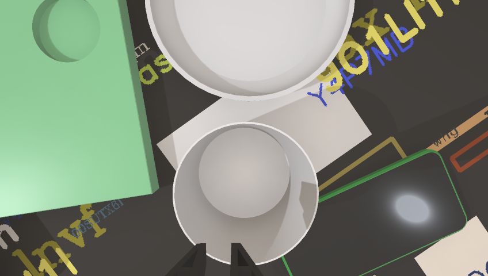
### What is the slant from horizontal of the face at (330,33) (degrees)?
35°

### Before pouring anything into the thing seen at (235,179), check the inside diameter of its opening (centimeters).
8 cm

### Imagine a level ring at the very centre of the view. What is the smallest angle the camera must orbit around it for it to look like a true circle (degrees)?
3°

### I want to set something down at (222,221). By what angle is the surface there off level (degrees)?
87°

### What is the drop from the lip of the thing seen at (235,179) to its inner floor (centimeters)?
7 cm

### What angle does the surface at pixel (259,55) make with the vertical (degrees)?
90°

